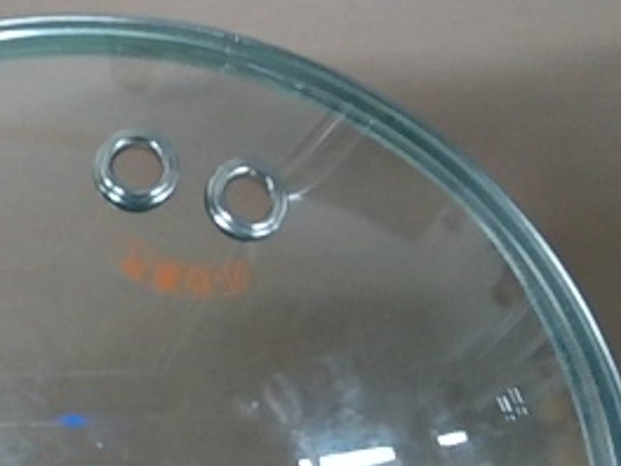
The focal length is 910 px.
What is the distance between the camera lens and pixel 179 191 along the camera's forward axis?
0.190 metres

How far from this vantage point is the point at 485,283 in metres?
0.198

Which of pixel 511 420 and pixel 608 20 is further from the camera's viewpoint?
pixel 608 20

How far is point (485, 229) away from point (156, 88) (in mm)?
73

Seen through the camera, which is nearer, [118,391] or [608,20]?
[118,391]

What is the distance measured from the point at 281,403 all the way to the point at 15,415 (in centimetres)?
5.9

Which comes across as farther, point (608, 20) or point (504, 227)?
point (608, 20)

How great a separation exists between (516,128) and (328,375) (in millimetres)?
182

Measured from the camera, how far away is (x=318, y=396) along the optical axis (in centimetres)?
20.4

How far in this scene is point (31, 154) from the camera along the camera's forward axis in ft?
0.597

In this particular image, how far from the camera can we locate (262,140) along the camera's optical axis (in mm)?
188

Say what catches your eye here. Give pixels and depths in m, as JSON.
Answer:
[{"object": "lid", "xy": [67, 356], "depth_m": 0.193}]

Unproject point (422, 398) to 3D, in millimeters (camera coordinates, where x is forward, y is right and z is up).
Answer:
(204, 24, -37)

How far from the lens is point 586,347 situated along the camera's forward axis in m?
0.197

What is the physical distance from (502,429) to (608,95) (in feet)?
0.615

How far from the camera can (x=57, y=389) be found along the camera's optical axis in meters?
0.192

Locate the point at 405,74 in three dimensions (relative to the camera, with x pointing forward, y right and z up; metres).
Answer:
(0.351, 0.033, 0.057)

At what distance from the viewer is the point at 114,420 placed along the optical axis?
195 millimetres
